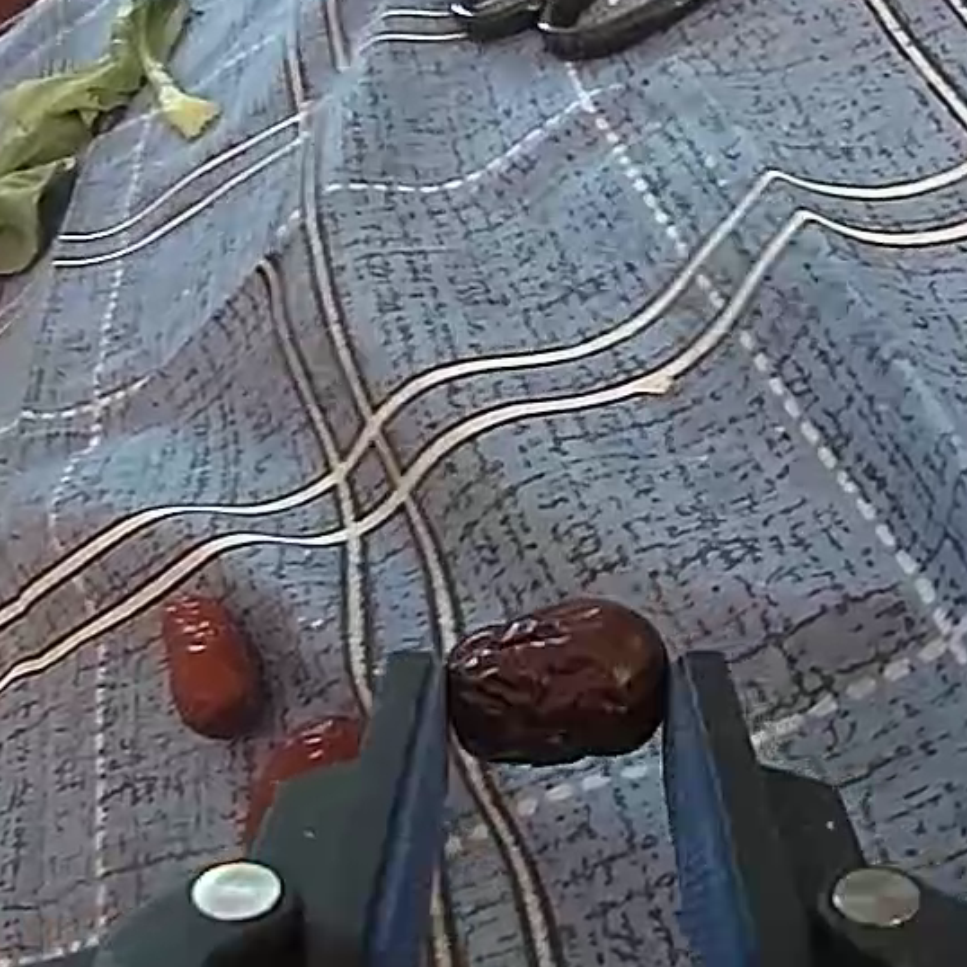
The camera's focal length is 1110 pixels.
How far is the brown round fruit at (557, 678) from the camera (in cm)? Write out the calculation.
Real span: about 1.8 cm
Edge pixels: (547, 608), (569, 762)
Apparent span = sqrt((569 - 547)^2 + (762 - 608)^2) = 156 px
Distance from the camera = focal length * real span / apparent span = 1110 * 1.8 / 156 = 12.8 cm
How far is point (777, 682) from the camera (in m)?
0.150
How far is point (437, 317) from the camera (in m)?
0.222
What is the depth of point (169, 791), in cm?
18.8
